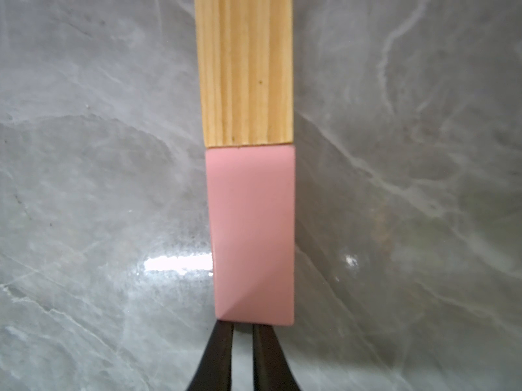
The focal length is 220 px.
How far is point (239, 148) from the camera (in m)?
0.071
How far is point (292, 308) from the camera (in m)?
0.078
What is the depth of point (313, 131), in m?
0.081
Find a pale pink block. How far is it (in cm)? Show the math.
Position in the image: (250, 173)
Edges: (249, 146), (258, 323)
Apparent span = sqrt((258 - 249)**2 + (323 - 146)**2) = 177 px
Physical span ~ 5.9 cm
Depth = focal length * physical span / apparent span = 220 * 5.9 / 177 = 7.3 cm
